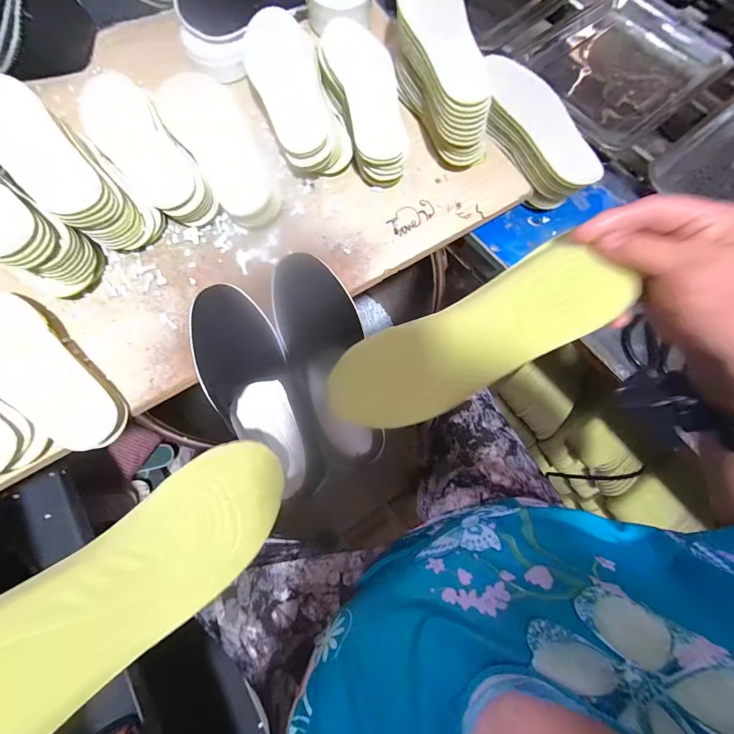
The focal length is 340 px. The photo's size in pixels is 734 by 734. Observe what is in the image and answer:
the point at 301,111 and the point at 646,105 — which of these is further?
the point at 646,105

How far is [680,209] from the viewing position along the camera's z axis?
17.8cm

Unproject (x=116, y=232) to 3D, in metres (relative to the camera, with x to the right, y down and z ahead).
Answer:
(-0.299, -0.161, 0.404)

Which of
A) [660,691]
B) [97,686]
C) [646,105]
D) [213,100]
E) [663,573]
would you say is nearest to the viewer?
[660,691]

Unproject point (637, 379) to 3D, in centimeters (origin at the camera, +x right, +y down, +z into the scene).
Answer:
(20.0, 0.9, 25.0)

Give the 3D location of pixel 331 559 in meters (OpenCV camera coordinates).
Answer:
(-0.048, 0.261, 0.457)

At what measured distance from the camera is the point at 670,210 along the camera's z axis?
0.179 metres

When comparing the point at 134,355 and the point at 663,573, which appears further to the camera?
the point at 134,355

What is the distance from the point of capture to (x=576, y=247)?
21.0 centimetres

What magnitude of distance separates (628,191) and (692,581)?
0.608 m

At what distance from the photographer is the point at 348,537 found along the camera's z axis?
2.726 feet

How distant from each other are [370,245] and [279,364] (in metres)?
0.212

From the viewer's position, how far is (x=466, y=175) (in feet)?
1.686

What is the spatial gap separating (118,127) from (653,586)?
709 millimetres

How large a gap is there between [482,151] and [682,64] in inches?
19.88

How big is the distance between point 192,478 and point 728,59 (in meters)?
1.095

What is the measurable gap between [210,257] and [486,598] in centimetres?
47.4

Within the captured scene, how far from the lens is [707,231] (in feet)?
0.569

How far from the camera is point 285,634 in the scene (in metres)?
0.390

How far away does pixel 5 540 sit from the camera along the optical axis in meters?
0.553

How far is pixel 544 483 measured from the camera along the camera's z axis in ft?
1.424

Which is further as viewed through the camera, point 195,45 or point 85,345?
point 195,45

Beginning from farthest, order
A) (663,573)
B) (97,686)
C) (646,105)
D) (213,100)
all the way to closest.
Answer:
(646,105), (213,100), (663,573), (97,686)
